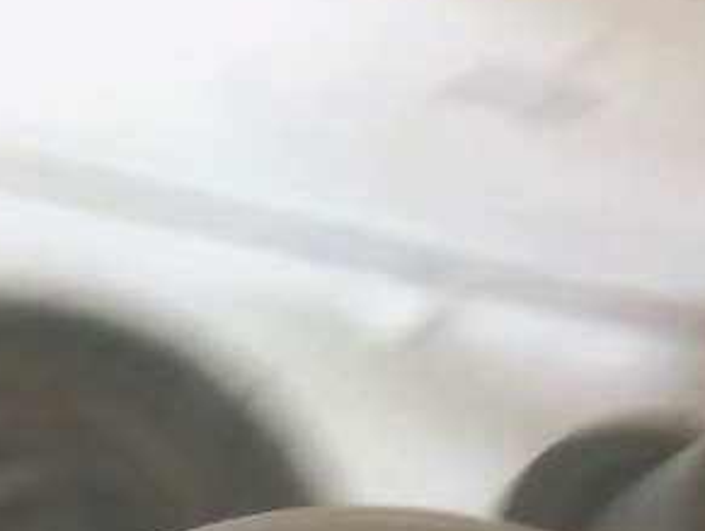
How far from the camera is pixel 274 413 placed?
1.531 feet

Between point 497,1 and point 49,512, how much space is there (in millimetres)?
201

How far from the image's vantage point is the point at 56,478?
41.9cm

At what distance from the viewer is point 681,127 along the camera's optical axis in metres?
0.503

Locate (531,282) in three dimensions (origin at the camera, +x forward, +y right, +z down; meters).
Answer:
(0.551, 0.066, 0.007)

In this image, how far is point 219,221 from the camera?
0.502 metres

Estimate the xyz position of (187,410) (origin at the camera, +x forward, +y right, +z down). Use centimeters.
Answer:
(45.0, -5.1, 4.5)

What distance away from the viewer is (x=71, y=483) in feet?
1.382

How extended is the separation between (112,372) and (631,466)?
0.590 feet

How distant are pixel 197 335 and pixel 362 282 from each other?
0.078 meters

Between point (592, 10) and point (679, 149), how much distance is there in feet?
0.255

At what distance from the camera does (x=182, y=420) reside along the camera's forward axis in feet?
1.467

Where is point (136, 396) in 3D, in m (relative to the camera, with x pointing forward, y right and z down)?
(0.441, -0.066, 0.040)

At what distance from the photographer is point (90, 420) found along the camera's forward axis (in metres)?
0.430

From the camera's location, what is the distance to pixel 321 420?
486mm

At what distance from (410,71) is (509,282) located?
0.368 feet

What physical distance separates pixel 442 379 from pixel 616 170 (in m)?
0.093

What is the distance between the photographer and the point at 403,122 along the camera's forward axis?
0.487 meters
